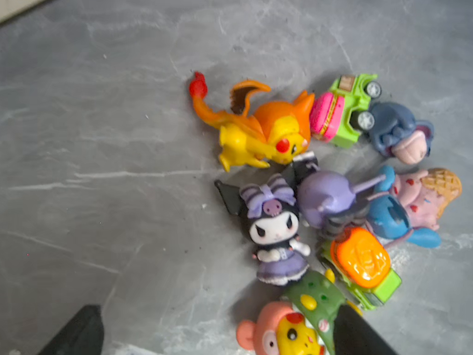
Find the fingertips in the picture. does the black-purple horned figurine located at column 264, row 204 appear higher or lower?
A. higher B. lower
A
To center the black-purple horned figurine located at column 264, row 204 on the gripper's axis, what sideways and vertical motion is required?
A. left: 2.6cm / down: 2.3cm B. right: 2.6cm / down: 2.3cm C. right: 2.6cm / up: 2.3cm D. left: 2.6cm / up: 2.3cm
B
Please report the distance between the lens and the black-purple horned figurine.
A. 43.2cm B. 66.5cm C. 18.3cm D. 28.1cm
C
